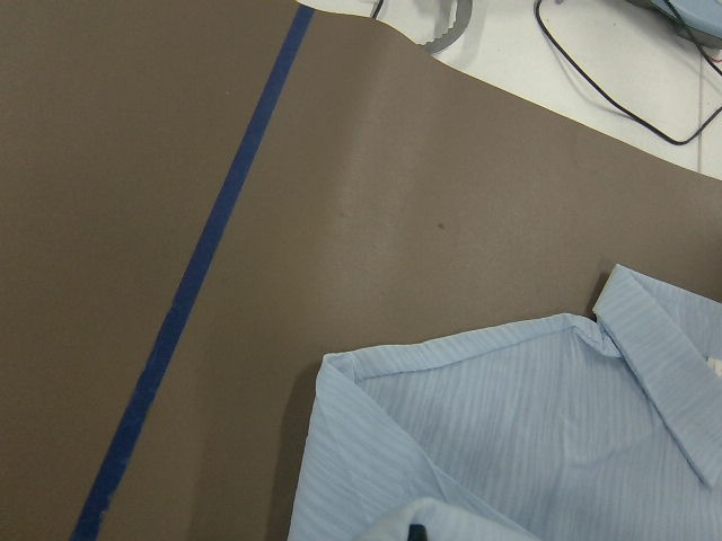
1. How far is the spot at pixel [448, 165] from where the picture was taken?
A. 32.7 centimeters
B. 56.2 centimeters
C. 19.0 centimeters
A.
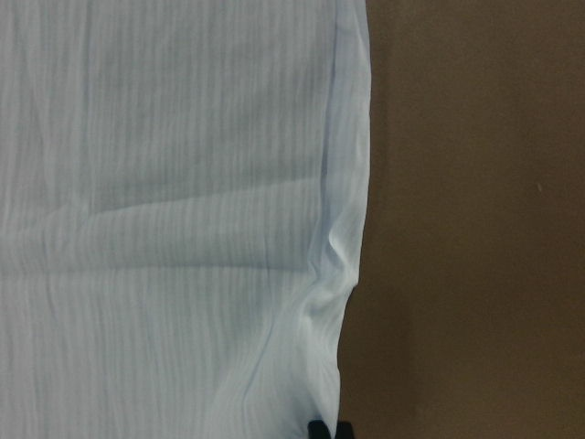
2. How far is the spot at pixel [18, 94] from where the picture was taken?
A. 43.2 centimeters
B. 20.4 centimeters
B.
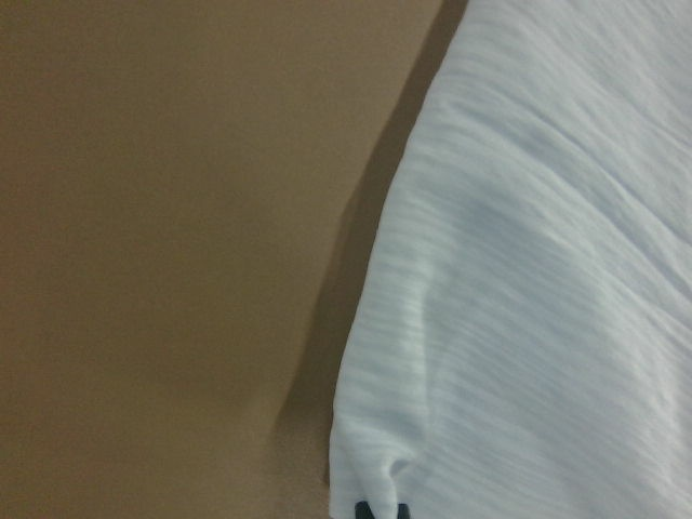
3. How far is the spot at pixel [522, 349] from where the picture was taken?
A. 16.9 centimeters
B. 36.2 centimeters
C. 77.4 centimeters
A.
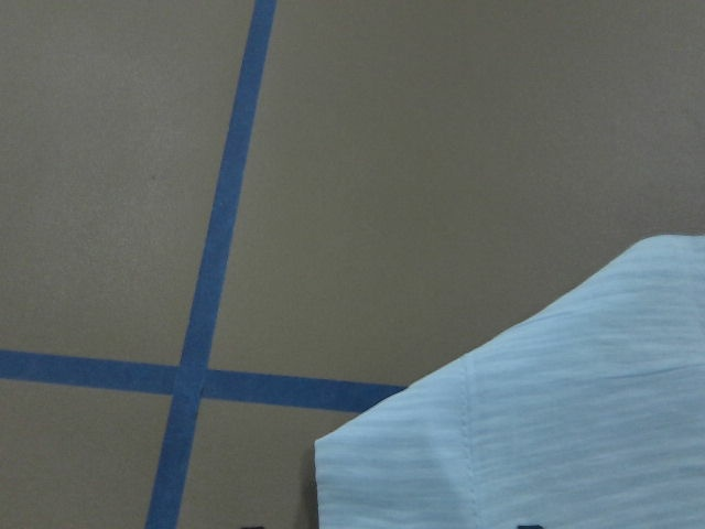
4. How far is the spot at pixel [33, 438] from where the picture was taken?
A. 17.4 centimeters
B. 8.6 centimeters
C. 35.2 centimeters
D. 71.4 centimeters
A.
